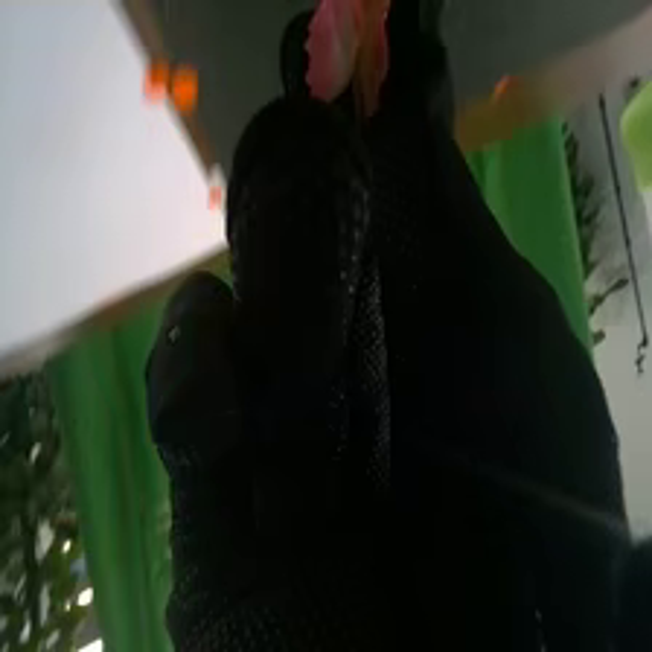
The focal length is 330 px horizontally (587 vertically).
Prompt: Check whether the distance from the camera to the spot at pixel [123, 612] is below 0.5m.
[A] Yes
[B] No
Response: [B]

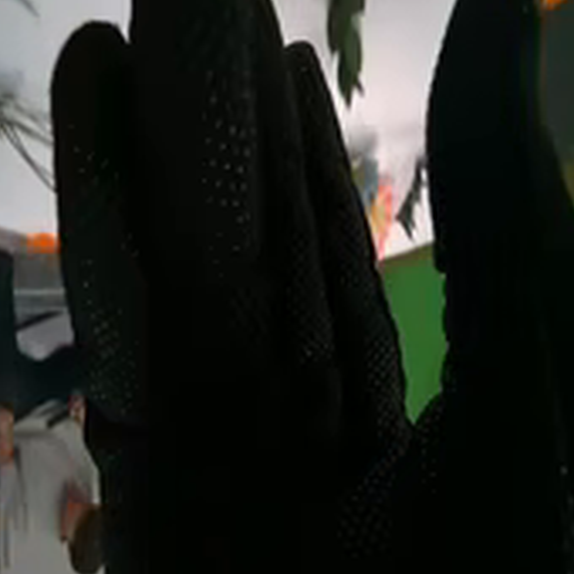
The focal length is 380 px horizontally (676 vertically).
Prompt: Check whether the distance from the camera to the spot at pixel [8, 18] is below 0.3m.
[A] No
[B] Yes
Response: [B]

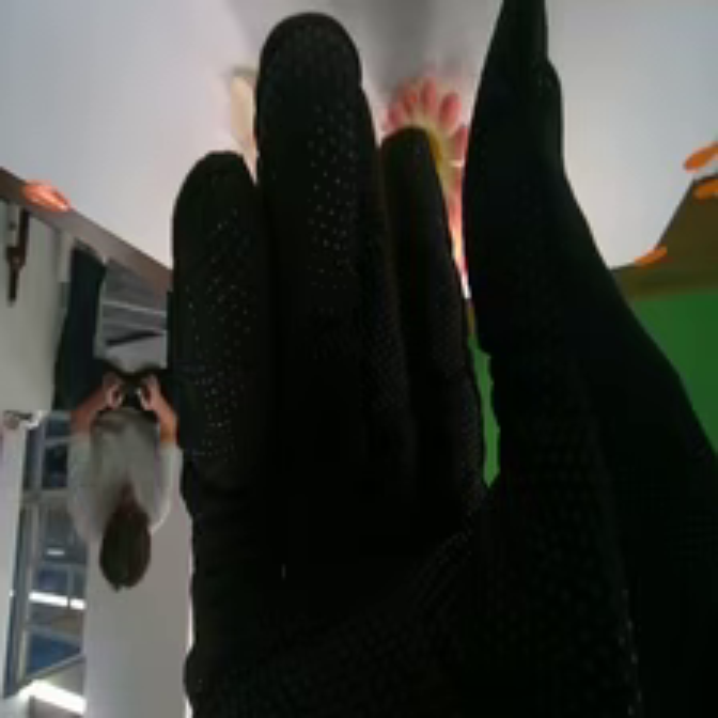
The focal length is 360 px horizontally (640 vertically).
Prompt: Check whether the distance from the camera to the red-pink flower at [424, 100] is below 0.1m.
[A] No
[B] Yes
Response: [A]

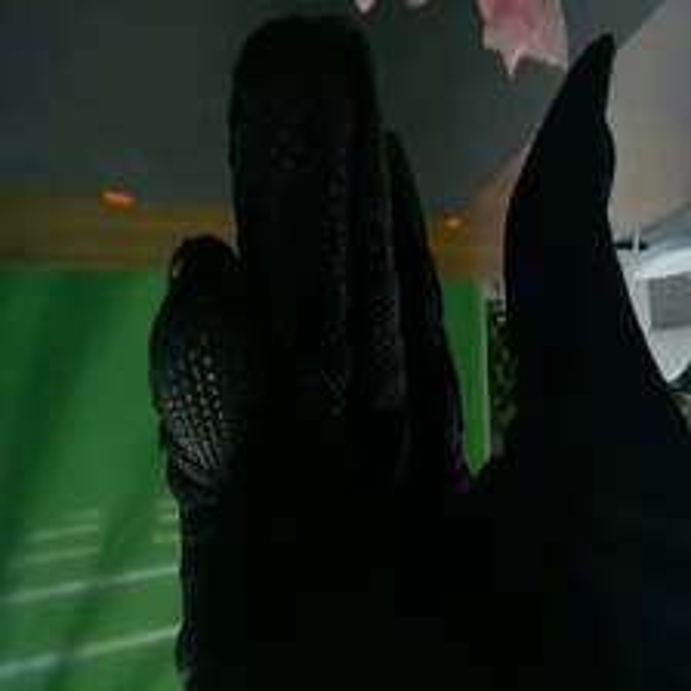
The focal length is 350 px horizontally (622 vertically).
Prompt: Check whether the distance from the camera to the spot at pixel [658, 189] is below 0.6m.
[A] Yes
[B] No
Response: [A]

